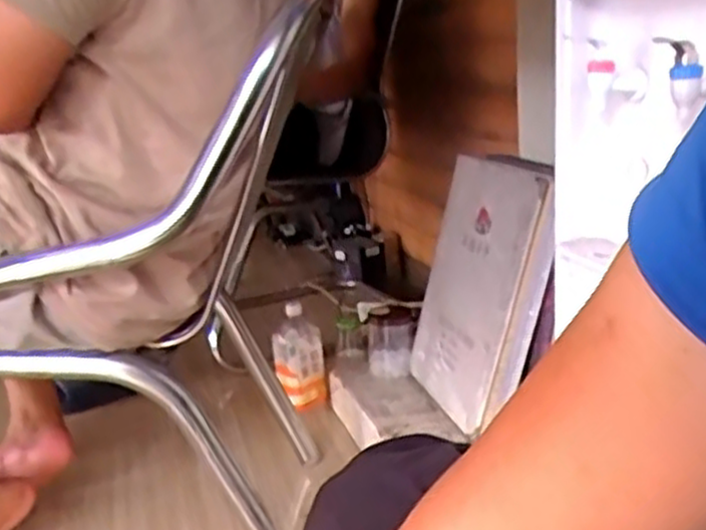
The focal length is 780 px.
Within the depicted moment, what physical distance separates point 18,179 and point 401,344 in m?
0.922

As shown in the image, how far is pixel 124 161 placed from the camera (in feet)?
2.938

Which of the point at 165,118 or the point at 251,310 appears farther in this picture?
the point at 251,310

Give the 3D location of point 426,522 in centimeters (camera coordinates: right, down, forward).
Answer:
(3.2, 11.2, 34.0)

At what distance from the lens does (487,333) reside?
1.265m

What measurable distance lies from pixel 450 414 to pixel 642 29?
815 mm

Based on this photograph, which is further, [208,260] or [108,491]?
[108,491]

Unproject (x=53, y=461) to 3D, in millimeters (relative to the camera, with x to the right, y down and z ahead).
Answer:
(-478, 313, 1235)

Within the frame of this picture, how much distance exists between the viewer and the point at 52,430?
123.7 cm

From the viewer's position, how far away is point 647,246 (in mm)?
279

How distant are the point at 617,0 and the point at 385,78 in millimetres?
1316

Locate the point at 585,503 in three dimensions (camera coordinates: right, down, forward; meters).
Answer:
(0.086, 0.089, 0.291)

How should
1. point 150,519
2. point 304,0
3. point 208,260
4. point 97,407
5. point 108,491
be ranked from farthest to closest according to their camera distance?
1. point 97,407
2. point 108,491
3. point 150,519
4. point 208,260
5. point 304,0

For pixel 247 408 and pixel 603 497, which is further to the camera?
pixel 247 408

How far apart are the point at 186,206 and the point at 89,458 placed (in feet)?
2.633

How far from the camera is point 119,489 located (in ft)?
4.438

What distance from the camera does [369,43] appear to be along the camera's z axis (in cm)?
218.5

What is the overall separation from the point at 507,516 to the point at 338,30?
182.2 cm

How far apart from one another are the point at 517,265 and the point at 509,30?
53.47 inches

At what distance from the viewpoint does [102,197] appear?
2.851ft

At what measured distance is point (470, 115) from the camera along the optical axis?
230.4 centimetres

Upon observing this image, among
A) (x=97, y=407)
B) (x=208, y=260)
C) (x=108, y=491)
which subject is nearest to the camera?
(x=208, y=260)

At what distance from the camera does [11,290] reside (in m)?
0.824
